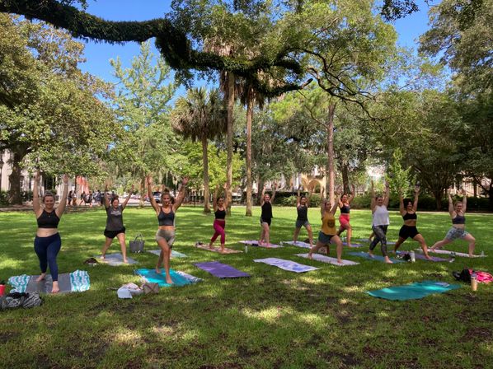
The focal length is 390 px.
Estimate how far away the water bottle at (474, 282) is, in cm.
660.9
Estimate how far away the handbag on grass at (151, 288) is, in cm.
617.6
